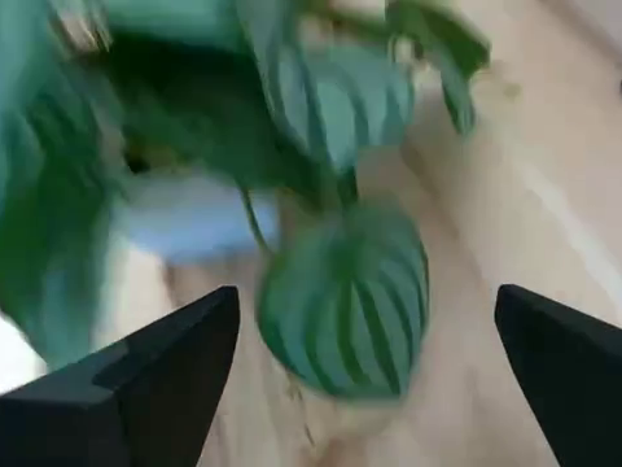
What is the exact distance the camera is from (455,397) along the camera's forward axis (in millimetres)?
153

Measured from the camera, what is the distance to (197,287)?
0.665 ft

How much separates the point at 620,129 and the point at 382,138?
0.470 feet

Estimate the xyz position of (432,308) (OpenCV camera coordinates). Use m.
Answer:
(0.051, 0.031, 0.172)

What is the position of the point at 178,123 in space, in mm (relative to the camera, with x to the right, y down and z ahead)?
(-40, -33, 129)

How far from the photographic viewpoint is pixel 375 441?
152mm

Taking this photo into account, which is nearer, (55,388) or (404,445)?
(55,388)

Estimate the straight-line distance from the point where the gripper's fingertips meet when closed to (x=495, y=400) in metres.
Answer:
0.078

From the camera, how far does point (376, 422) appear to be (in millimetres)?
156

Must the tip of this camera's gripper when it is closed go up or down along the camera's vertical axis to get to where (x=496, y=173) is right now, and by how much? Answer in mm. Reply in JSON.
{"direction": "up", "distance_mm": 48}

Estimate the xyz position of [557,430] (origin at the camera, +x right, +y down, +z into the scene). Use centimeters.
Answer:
(5.0, 3.9, 8.1)

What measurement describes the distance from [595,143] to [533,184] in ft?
0.129

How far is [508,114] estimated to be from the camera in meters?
0.213

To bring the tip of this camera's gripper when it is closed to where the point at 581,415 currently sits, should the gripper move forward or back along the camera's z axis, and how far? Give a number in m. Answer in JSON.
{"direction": "back", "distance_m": 0.034}

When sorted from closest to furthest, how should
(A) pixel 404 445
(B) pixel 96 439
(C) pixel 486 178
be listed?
(B) pixel 96 439
(A) pixel 404 445
(C) pixel 486 178

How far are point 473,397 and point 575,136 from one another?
0.446ft

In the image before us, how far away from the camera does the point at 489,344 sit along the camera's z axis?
0.160m

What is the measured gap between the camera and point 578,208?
0.588 ft

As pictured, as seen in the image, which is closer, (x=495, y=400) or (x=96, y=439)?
(x=96, y=439)

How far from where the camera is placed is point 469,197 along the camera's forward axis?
19.4 cm

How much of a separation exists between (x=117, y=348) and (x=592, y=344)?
0.269 feet

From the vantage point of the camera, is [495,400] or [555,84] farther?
[555,84]

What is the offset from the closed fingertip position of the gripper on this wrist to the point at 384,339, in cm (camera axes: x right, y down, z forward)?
(0.8, 1.8, 3.6)

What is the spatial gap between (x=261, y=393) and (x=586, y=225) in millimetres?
155

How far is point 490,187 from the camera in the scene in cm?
19.4

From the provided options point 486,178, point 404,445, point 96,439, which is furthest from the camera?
point 486,178
